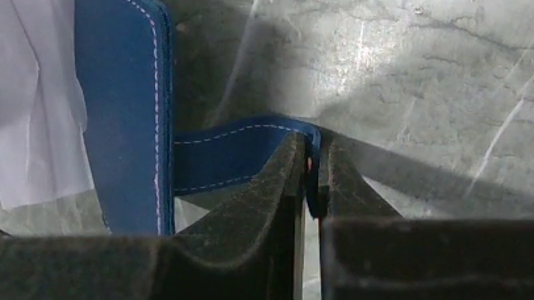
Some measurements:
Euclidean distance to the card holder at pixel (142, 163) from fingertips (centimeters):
5.1
